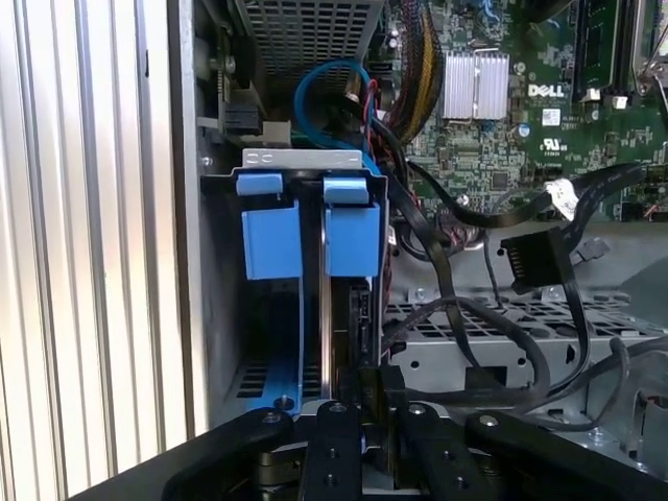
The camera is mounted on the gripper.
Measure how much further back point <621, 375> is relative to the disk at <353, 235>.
approx. 35 millimeters
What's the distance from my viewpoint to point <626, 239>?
approx. 315 millimeters
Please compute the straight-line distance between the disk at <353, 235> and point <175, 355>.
approx. 228 millimeters
